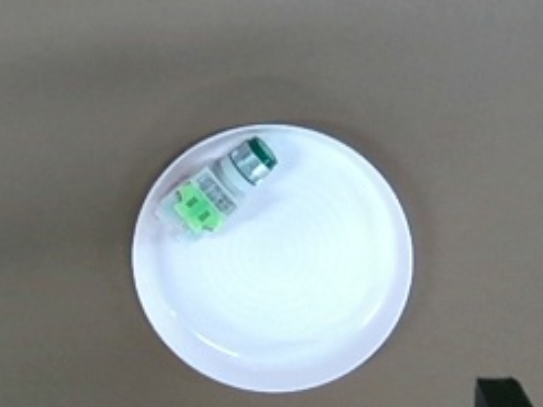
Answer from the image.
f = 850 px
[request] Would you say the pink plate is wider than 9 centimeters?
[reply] yes
